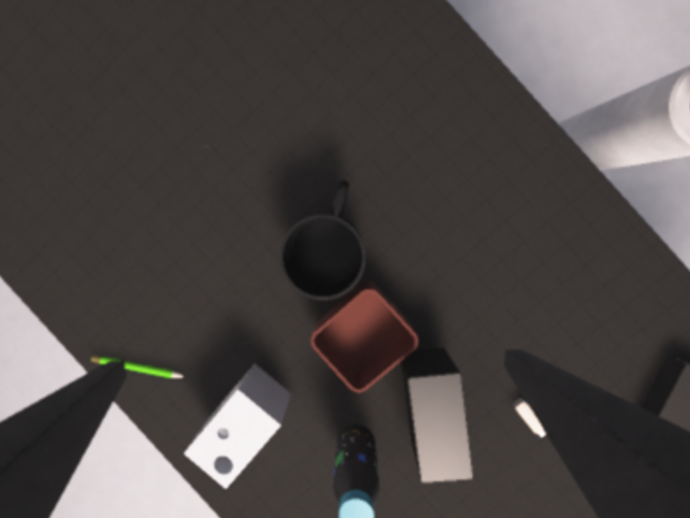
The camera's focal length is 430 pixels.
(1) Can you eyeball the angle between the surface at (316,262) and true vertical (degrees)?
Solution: 90°
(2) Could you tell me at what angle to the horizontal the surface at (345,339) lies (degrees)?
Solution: 0°
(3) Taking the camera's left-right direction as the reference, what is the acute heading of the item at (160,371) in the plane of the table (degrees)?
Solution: 10°
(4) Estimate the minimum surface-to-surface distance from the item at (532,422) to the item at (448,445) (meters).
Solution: 0.066 m
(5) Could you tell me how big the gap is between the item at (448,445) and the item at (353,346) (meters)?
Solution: 0.008 m
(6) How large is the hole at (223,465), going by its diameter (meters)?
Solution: 0.021 m
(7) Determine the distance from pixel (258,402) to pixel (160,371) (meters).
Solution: 0.143 m
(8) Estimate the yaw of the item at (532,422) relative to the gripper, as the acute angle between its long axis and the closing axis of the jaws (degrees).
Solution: 52°
